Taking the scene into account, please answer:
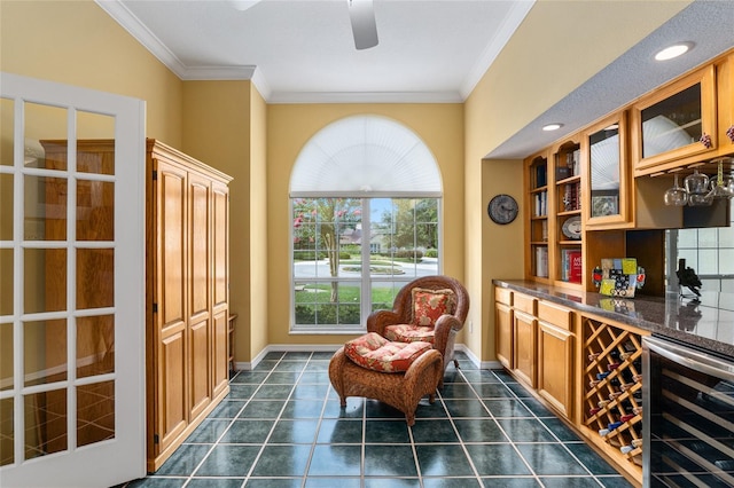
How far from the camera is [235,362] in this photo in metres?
3.96

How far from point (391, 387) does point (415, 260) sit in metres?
2.19

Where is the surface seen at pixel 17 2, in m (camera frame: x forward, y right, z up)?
(2.17, -2.02, 1.40)

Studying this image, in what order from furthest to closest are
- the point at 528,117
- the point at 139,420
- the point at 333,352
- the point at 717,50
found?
the point at 333,352, the point at 528,117, the point at 139,420, the point at 717,50

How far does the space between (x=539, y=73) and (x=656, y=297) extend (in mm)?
1789

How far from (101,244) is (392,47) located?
2.88 meters

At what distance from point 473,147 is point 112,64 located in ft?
11.4

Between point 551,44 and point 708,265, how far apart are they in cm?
175

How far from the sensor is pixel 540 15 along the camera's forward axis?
2.56 m

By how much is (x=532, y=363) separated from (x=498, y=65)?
8.66ft

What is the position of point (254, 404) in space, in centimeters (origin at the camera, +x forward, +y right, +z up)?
(316, -95, -136)

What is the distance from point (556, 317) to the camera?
277cm

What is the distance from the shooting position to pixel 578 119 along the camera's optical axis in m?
2.79

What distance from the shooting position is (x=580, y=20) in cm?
212

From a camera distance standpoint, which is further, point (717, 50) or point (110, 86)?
point (110, 86)

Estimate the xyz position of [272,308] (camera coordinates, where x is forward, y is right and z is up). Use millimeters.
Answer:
(4652, -1173, -804)

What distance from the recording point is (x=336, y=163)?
15.6 ft

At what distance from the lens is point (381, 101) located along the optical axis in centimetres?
462

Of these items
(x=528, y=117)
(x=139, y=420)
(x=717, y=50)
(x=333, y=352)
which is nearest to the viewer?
(x=717, y=50)

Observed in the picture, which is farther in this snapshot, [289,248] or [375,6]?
[289,248]

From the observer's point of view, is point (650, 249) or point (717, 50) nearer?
point (717, 50)

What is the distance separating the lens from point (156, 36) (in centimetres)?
332

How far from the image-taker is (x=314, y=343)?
467cm
